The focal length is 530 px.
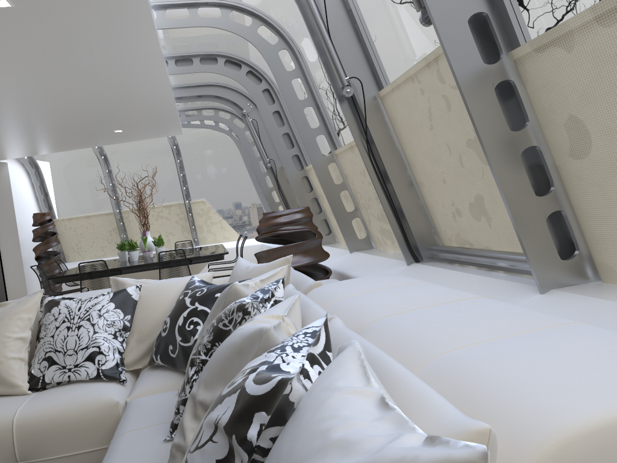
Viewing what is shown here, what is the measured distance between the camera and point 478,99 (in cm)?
220

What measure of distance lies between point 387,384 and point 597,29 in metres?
1.41

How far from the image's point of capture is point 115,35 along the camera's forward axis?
181 inches

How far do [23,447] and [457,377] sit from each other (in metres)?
2.10

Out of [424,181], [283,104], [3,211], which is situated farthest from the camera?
[3,211]

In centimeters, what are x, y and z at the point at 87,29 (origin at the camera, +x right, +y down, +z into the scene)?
(-181, -165, 437)

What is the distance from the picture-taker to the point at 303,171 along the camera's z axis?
6.75 metres

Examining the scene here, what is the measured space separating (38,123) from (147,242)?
2422mm

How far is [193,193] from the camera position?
38.0 feet

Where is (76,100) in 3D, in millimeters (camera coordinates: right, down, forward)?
(-2851, -1605, 6575)

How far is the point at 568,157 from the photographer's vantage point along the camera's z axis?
213 cm

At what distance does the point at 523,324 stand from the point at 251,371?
699 mm

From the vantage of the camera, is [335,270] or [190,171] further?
[190,171]

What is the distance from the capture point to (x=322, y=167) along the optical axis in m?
5.22

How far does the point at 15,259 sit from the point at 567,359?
1149 cm

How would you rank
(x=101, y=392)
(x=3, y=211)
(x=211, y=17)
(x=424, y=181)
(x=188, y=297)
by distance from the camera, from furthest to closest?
1. (x=3, y=211)
2. (x=211, y=17)
3. (x=424, y=181)
4. (x=188, y=297)
5. (x=101, y=392)

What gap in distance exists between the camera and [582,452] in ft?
2.57

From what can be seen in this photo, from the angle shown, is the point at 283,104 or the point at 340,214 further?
the point at 283,104

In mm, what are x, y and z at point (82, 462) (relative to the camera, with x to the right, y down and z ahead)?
(-1010, 1032, 2386)

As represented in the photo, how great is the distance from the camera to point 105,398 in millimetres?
2462

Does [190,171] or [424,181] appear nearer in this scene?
[424,181]

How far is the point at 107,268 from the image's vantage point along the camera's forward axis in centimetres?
694

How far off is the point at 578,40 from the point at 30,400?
276 centimetres
